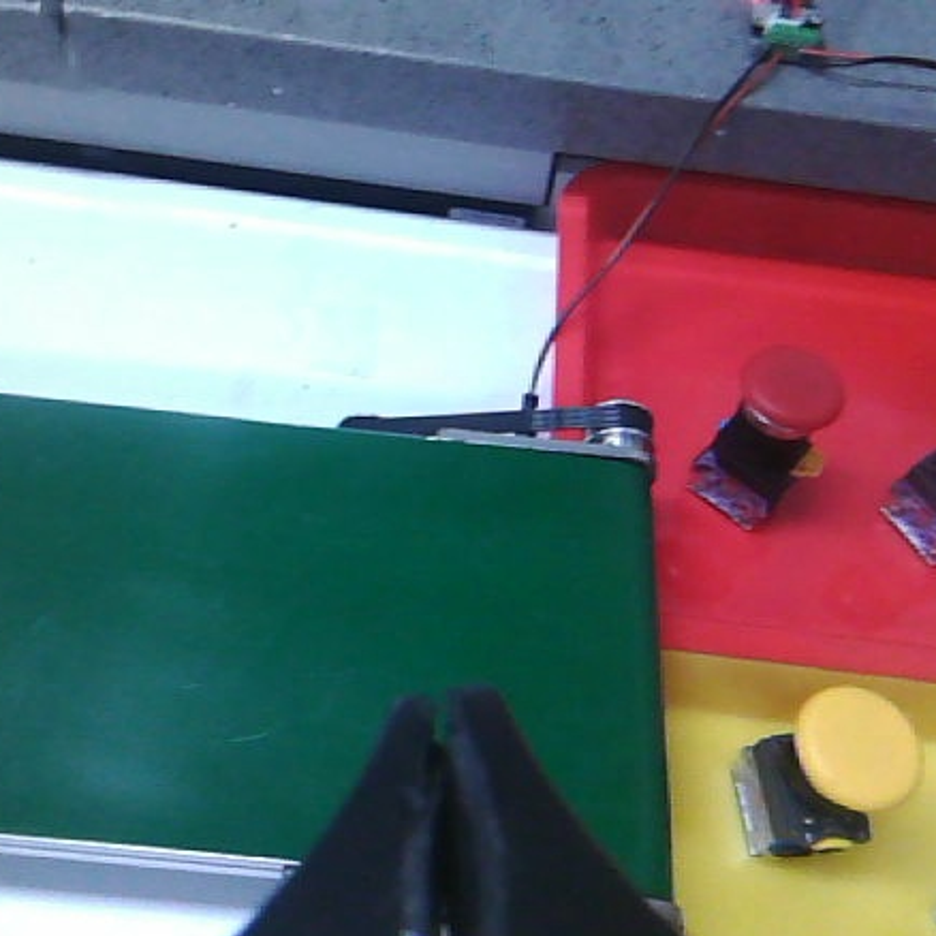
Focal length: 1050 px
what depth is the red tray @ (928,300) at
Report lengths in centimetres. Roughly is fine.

About 52 centimetres.

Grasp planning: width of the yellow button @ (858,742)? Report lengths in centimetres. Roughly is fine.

About 4 centimetres.

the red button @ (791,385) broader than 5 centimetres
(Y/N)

N.

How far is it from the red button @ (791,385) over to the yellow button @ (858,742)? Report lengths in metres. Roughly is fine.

About 0.13 metres.

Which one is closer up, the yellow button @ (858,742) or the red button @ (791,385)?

The yellow button.

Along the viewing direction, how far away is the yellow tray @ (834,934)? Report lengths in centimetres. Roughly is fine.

About 36 centimetres.

